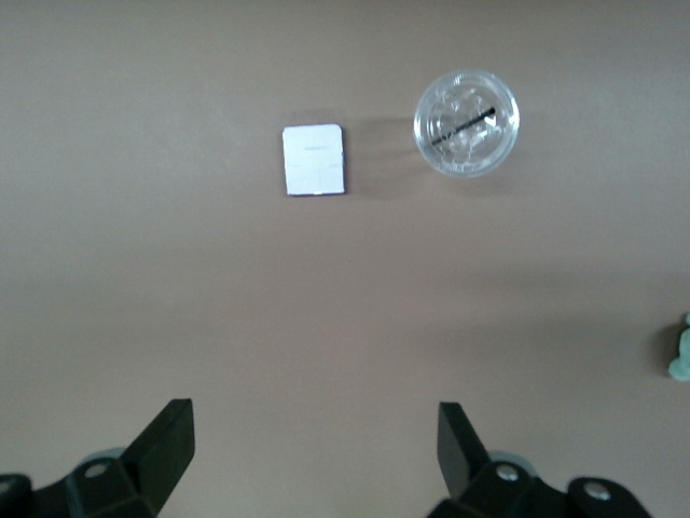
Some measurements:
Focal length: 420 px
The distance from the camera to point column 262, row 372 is 602 mm.
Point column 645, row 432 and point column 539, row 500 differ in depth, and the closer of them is point column 539, row 500.
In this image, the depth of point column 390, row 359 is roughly 588 mm.
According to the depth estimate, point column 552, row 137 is 521 mm from the camera.
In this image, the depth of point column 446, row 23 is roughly 504 mm.
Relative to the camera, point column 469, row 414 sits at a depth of 598 mm.
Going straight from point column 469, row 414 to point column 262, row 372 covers 304 mm.
